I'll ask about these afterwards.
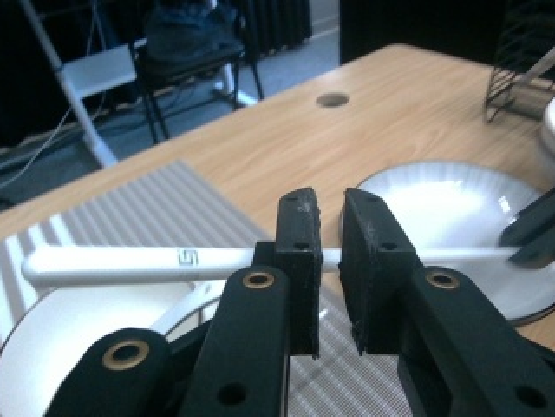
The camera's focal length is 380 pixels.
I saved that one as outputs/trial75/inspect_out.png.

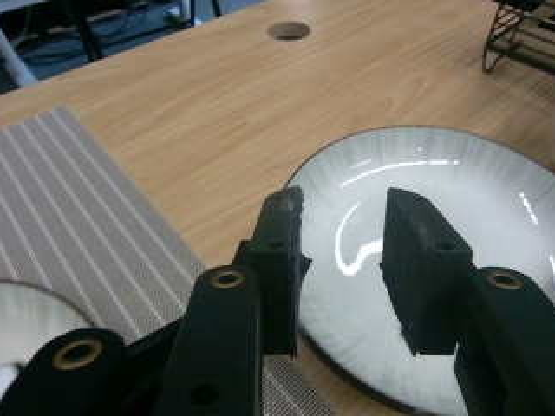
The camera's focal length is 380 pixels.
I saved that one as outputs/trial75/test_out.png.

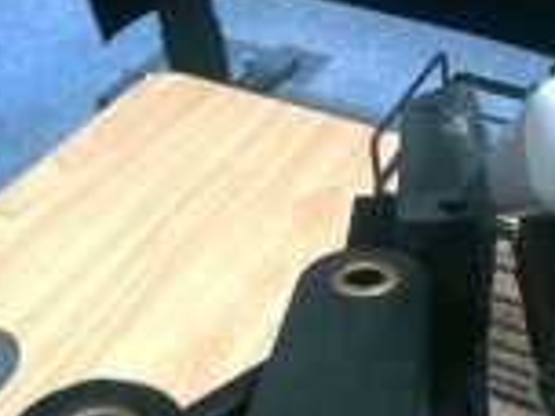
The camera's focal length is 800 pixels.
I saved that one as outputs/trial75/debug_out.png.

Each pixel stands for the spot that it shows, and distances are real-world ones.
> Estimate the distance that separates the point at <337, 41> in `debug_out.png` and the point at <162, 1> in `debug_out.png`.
about 406 millimeters
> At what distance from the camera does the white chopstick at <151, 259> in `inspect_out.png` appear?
about 96 millimeters
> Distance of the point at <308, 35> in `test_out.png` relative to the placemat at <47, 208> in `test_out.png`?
about 311 millimeters
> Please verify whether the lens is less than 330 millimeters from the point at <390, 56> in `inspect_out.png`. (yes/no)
no
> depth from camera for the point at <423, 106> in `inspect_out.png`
about 523 millimeters
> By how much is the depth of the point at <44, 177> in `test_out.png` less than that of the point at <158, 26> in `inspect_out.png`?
1021 millimeters
